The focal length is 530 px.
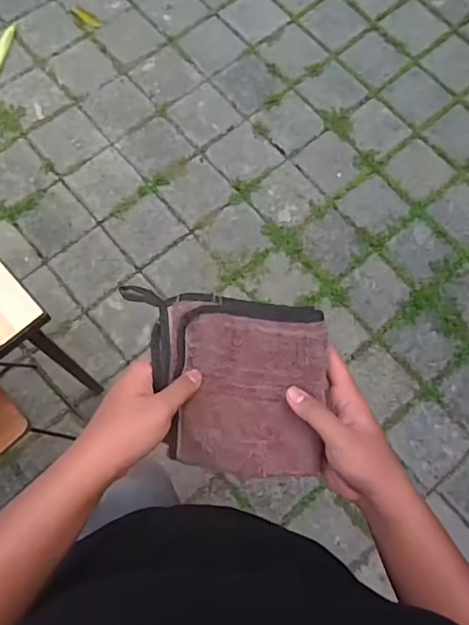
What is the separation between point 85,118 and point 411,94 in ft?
3.87

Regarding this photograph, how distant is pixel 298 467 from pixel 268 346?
4.50 inches

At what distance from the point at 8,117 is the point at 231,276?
3.185 ft

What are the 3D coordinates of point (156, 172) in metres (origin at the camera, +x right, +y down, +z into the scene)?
(-0.269, -0.468, 1.830)

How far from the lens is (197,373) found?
48.1cm

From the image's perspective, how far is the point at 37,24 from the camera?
79.74 inches

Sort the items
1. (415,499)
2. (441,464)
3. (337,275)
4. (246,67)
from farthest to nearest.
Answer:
1. (246,67)
2. (337,275)
3. (441,464)
4. (415,499)

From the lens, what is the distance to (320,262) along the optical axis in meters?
1.73

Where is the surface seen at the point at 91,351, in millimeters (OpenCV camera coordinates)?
(-445, 127, 1621)

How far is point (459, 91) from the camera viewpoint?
1975mm

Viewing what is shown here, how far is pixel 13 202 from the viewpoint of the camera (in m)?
1.74

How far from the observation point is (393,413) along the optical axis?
158.0 cm

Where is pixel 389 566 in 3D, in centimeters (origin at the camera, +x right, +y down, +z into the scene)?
(13.6, 22.6, 45.6)

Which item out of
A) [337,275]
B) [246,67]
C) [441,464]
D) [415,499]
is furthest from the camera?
[246,67]

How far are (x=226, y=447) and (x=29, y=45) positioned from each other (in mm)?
2006

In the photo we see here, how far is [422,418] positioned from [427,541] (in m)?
1.23

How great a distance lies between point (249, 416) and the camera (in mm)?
472

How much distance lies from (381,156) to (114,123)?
37.01 inches

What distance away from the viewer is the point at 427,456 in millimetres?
1560

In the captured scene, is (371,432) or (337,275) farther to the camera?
(337,275)

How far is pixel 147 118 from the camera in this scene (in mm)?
1922

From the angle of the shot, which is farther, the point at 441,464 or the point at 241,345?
the point at 441,464

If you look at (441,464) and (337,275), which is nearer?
(441,464)
